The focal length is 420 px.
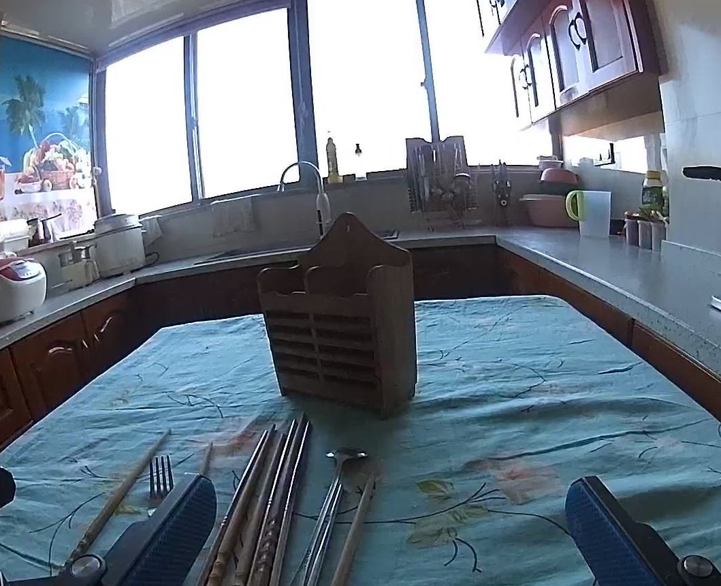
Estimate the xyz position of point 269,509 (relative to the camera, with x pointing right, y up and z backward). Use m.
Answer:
(-0.066, -0.147, -0.258)

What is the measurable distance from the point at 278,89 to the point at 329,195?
746 mm

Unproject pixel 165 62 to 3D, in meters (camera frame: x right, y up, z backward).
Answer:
(-1.193, 1.446, -2.085)

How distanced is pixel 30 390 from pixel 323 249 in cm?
111.8

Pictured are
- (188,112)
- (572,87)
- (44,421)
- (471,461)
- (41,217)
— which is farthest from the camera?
(188,112)

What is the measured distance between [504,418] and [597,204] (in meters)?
1.17

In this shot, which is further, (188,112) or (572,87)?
(188,112)

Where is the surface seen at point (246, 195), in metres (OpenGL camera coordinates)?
(-0.574, 0.498, -2.028)

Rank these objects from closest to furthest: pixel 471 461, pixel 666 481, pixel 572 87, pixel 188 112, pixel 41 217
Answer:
pixel 666 481
pixel 471 461
pixel 572 87
pixel 41 217
pixel 188 112

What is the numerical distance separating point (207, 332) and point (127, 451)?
40.2 cm

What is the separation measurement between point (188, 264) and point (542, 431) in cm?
166.6

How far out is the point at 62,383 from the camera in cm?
109.2

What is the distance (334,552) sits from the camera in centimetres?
21.6

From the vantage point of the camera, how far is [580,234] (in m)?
1.30

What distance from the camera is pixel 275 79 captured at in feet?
6.84

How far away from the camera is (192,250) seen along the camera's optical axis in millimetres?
2087

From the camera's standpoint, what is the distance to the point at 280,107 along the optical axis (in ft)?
6.94

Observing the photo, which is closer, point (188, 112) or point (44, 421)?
point (44, 421)

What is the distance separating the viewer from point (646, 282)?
574 millimetres

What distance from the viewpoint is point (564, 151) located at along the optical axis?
1.96 metres

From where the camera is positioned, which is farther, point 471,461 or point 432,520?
point 471,461

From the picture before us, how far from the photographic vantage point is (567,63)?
1.16 m

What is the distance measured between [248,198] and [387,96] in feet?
2.90
